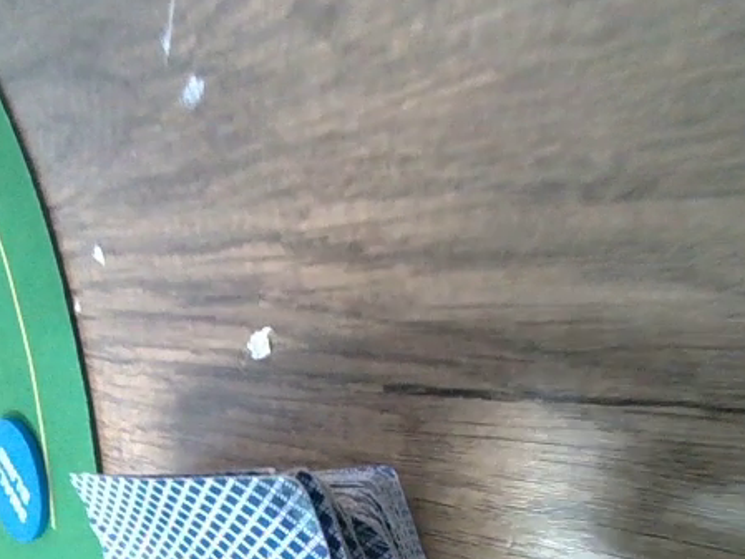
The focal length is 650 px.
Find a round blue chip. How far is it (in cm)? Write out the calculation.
Pixel: (14, 456)
Endpoints: (7, 418), (28, 542)
Size in the image = sqrt((28 - 7)^2 + (542 - 418)^2) = 126 px
True size ≈ 4.9 cm
Distance from the camera = focal length * true size / size in the image = 650 * 4.9 / 126 = 25.3 cm
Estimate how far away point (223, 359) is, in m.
0.166
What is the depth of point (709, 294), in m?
0.090
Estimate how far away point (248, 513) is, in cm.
11.2
